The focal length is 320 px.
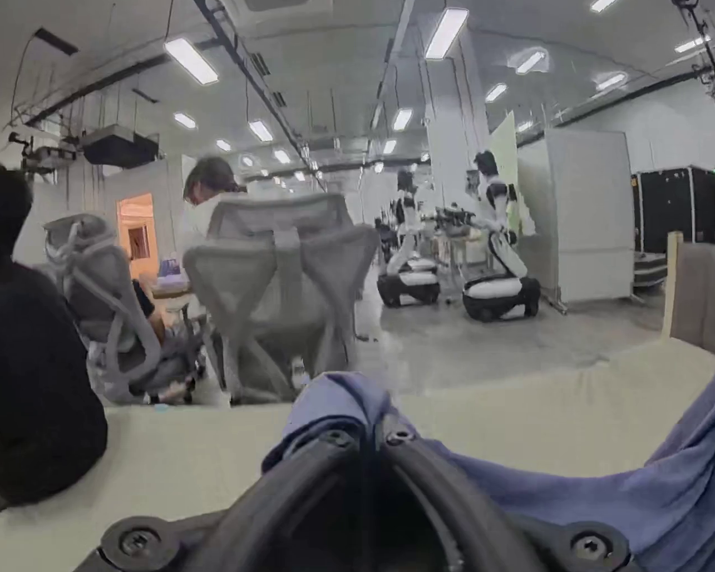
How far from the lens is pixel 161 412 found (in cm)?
76.9

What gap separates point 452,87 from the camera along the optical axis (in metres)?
4.966

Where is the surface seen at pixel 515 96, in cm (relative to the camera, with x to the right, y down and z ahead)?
(354.0, -426.8, 571.9)

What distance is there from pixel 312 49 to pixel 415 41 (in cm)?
206.8

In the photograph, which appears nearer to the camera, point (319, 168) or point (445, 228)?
point (445, 228)

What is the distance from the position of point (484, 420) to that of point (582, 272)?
2731 mm

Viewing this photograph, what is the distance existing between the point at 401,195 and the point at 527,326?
192.7 centimetres

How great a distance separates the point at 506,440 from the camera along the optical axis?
55.5cm

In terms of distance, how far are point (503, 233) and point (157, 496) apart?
2.899 m

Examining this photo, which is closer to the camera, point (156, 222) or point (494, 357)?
point (494, 357)

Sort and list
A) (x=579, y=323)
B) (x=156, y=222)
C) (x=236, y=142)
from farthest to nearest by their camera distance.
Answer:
(x=236, y=142), (x=156, y=222), (x=579, y=323)

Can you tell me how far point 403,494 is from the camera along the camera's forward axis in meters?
0.078

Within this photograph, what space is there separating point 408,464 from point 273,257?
69.2 centimetres

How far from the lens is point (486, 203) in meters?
2.587

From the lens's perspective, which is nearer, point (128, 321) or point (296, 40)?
point (128, 321)

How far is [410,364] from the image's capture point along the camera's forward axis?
2034 mm

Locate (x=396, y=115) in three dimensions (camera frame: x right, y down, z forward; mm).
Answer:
(855, -3803, 6371)

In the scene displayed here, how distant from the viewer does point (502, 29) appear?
14.852 feet

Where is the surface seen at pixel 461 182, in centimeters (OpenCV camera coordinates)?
(183.9, -184.0, 522.4)

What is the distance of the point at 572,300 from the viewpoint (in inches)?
103.60

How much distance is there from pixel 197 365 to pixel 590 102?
879.1 cm

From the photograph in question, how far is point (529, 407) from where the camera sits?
2.118 ft

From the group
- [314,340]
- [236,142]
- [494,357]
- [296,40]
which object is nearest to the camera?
[314,340]
